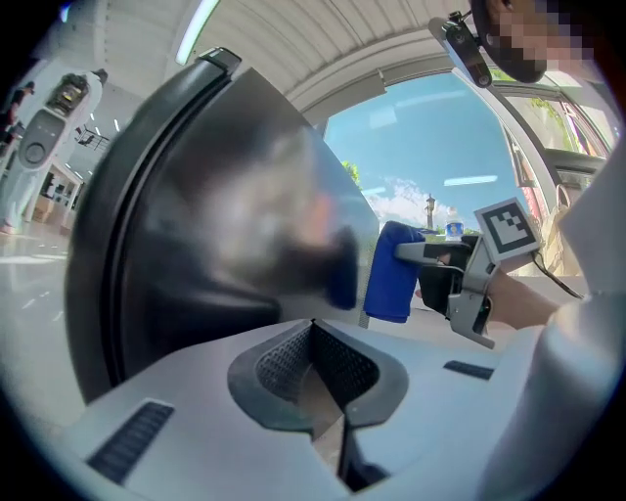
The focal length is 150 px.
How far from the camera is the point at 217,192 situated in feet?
0.244

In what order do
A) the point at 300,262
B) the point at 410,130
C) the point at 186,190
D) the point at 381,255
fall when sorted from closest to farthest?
1. the point at 186,190
2. the point at 300,262
3. the point at 381,255
4. the point at 410,130

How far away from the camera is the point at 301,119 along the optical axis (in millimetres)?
125

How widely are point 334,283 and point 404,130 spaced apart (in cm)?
172.0

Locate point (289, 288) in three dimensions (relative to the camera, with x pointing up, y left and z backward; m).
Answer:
(-0.034, 0.019, -0.120)

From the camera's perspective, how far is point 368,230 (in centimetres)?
25.7

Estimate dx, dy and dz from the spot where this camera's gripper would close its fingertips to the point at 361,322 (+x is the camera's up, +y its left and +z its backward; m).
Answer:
(-0.087, -0.084, -0.141)

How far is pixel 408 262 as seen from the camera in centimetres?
20.6

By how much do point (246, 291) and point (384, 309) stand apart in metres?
0.207

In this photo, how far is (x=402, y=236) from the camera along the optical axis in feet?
0.709

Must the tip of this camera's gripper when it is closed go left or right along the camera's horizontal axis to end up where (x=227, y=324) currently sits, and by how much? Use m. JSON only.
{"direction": "left", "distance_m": 0.062}

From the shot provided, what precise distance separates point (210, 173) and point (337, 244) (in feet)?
0.475

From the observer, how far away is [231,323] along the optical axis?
0.269 feet

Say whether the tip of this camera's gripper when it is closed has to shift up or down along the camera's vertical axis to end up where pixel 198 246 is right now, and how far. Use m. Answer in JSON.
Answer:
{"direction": "up", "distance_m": 0.054}

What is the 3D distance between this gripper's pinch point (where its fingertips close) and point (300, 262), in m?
0.048

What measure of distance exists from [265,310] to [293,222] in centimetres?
7.4

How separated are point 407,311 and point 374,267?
0.092 meters

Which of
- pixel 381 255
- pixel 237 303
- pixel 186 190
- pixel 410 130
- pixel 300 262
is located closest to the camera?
pixel 186 190

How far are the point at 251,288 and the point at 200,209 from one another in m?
0.059

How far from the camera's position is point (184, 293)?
6.2 cm

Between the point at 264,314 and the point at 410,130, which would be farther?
the point at 410,130

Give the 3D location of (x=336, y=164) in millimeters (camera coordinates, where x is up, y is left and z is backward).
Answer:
(109, -32, -177)

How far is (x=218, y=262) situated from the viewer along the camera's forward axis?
0.077 metres

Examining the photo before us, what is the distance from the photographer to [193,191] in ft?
0.211

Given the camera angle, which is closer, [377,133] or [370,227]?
[370,227]

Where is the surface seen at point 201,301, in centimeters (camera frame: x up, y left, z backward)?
(-3.1, 6.2, -6.8)
